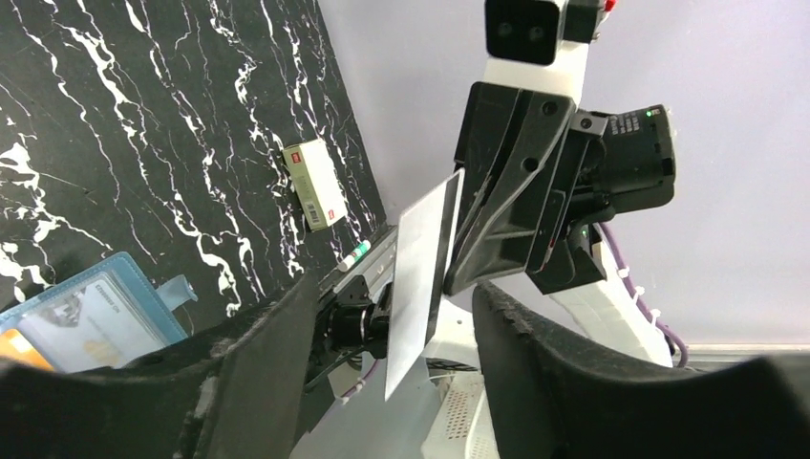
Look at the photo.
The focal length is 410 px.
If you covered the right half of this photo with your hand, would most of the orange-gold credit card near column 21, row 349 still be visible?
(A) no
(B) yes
(B)
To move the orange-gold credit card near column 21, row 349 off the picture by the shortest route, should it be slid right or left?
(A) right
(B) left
(B)
